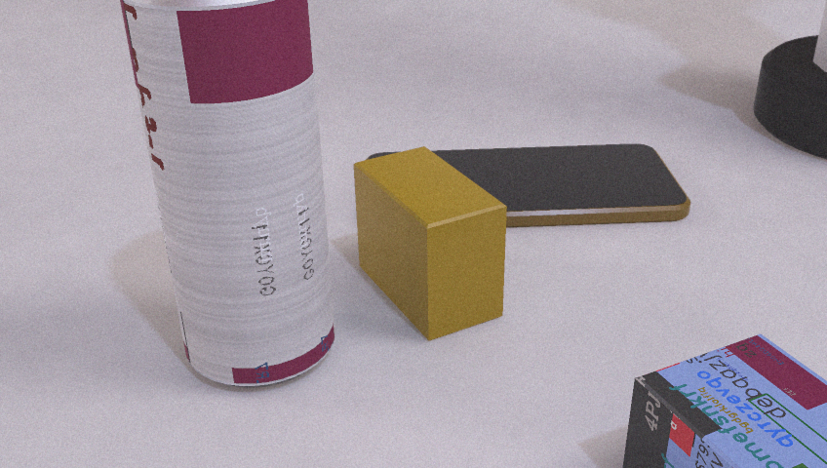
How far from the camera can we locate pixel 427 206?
0.990 ft

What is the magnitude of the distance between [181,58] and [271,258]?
67 mm

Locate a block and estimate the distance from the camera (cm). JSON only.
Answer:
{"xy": [431, 240], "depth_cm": 29.3}

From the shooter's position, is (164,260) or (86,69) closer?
(164,260)

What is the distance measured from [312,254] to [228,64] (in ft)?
0.232

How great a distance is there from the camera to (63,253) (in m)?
0.374

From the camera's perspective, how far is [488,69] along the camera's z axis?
1.872 ft

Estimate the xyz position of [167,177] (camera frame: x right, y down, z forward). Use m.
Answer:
(-0.073, -0.017, 0.257)

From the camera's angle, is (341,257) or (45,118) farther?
(45,118)

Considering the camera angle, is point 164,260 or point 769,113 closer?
point 164,260

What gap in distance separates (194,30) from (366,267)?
5.71 inches

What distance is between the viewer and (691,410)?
0.221m

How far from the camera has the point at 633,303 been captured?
332 mm

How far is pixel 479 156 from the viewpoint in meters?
0.433

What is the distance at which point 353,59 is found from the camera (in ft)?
1.948

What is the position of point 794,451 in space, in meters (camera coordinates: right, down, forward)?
(0.091, 0.052, 0.208)

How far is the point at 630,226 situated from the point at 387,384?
5.87 inches

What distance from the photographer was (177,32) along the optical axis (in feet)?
0.754
